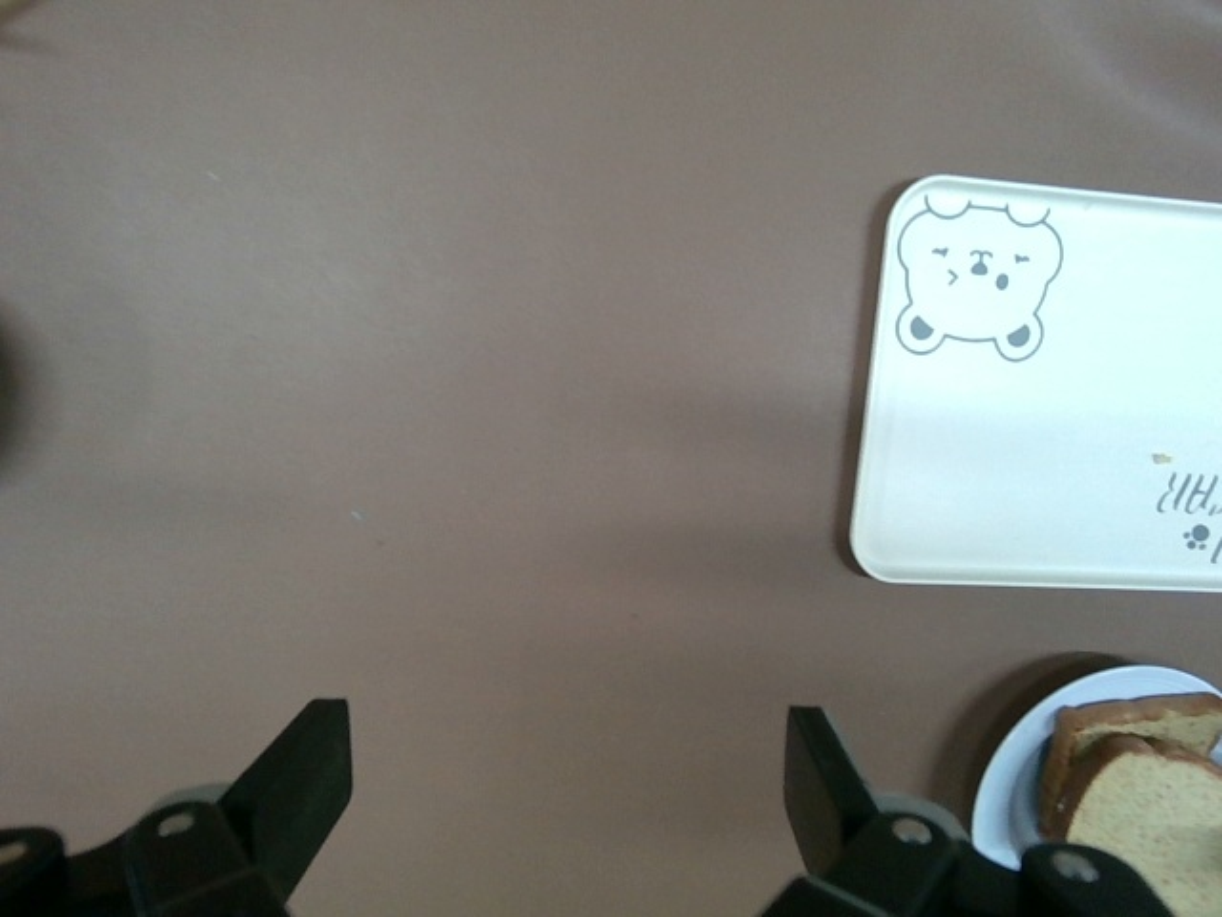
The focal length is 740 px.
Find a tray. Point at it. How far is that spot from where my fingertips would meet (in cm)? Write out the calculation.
Where the fingertips would meet: at (570, 747), depth ~ 16.4 cm
Tray: at (1041, 434), depth ~ 50.8 cm
Forward = object depth - fingertip depth = 50.8 - 16.4 = 34.4 cm
Right of the fingertips ~ 30.3 cm
Down from the fingertips ~ -8.5 cm
Distance = sqrt(forward**2 + right**2 + down**2) = sqrt(34.4**2 + 30.3**2 + (-8.5)**2) = 46.6 cm
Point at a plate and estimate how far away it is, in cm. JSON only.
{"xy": [1007, 793], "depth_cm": 52.2}
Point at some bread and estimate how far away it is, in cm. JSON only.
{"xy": [1142, 797], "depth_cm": 48.3}
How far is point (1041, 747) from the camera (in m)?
0.518
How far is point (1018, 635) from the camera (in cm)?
53.4
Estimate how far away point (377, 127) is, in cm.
43.5
